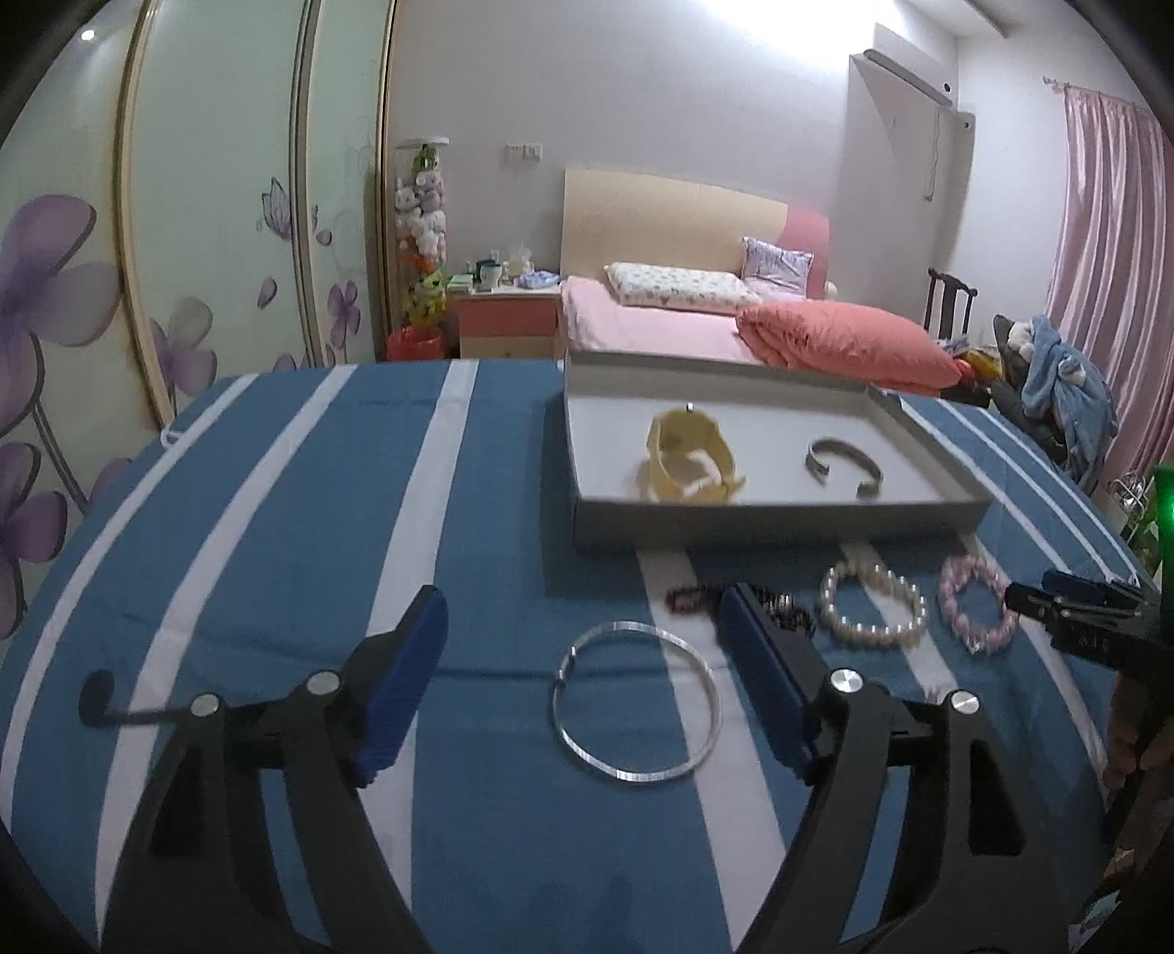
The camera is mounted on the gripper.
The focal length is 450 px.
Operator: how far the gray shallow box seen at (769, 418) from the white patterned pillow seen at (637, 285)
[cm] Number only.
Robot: 154.7
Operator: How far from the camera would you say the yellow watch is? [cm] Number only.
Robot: 29.6
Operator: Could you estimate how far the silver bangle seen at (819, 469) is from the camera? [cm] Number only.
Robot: 30.9
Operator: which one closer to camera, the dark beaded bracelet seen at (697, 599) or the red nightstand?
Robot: dark beaded bracelet
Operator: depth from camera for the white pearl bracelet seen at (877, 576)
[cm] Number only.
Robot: 22.3
